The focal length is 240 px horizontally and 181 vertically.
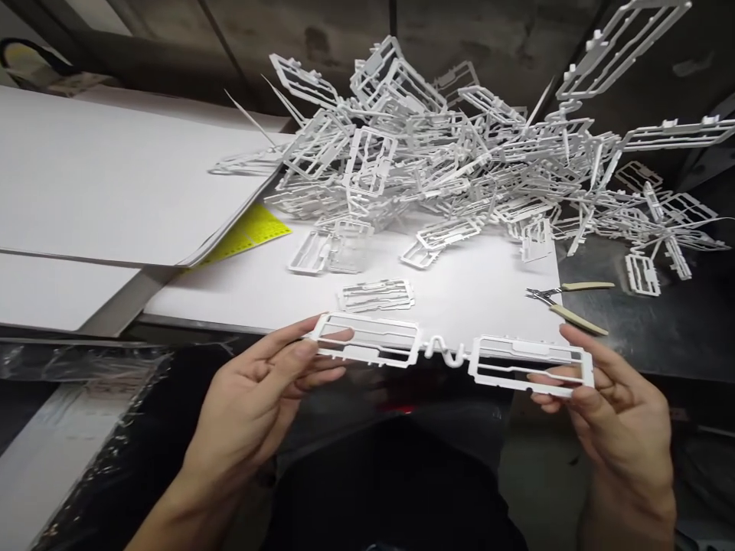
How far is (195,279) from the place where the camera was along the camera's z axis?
361mm

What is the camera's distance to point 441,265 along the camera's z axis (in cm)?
32.5

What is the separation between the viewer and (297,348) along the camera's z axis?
0.205 metres

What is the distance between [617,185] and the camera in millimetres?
390

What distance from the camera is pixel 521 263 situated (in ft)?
1.031

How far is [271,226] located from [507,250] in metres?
0.345

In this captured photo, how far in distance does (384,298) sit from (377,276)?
3.9 cm

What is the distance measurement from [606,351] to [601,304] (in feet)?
0.651

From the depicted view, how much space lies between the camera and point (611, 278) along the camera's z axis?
0.295 m

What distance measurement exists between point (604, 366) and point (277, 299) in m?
0.339

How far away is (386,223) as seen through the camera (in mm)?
364

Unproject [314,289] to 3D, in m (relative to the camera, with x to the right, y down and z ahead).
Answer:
(-0.061, 0.022, 0.328)

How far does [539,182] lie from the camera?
0.287 metres

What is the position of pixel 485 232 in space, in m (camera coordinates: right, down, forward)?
(0.183, -0.092, 0.351)

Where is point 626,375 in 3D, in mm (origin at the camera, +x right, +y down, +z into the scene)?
(191, 100, 139)

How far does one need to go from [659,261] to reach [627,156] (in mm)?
300

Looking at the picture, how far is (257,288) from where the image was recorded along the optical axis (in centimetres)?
34.1

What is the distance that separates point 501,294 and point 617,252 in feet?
0.812
